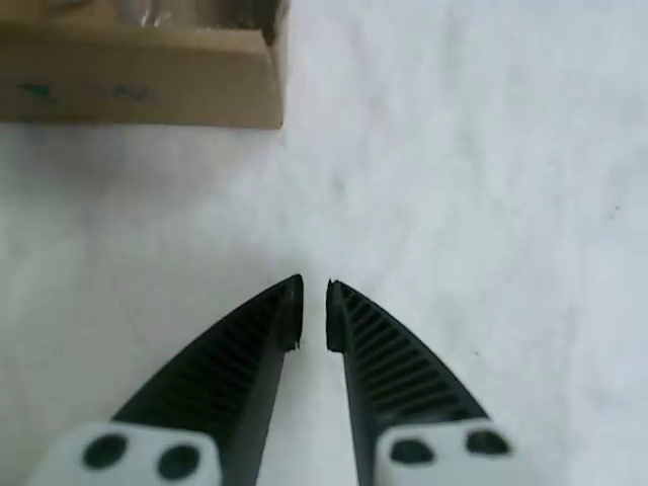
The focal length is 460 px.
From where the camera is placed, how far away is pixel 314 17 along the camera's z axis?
171 millimetres

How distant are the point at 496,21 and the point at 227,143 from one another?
111mm

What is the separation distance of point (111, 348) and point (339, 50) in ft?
0.44

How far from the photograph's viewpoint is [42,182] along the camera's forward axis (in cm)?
16.2

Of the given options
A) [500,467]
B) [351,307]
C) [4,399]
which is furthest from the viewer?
[4,399]

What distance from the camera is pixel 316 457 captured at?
0.15 meters

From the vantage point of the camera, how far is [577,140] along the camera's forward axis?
6.82 inches

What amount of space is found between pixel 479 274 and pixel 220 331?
0.319 ft

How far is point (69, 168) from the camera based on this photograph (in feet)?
0.54

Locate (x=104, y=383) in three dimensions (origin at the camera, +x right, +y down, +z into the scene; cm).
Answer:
(-7.7, 4.7, 15.4)

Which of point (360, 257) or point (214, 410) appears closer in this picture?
point (214, 410)

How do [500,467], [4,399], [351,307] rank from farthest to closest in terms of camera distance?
[4,399] > [351,307] > [500,467]

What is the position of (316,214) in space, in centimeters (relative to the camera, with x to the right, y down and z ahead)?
(-0.6, -1.1, 16.5)

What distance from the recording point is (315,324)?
0.16 m

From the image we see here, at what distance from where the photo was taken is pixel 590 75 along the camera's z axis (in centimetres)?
17.6

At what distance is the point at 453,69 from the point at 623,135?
0.07 m

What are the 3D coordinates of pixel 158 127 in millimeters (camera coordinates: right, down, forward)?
(-63, -42, 166)

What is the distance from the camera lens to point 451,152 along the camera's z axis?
0.560ft

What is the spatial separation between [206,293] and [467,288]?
93 mm

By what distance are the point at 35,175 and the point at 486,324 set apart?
0.552ft

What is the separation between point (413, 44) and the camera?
17.2cm

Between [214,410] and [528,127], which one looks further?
[528,127]
